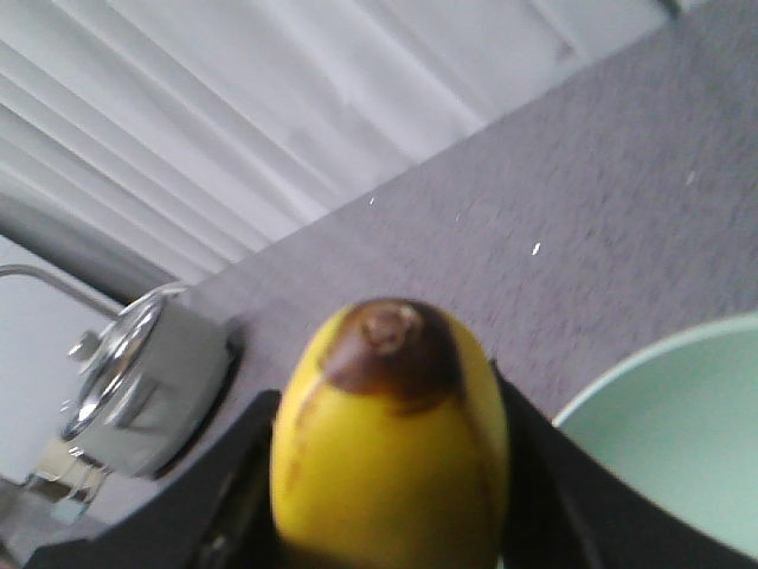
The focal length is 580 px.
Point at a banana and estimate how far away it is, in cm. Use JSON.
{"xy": [391, 440], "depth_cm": 7.2}
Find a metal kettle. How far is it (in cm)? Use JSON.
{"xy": [132, 392], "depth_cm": 76.4}
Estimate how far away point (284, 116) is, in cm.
80.1
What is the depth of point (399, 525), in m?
0.073
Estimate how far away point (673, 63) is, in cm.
49.8
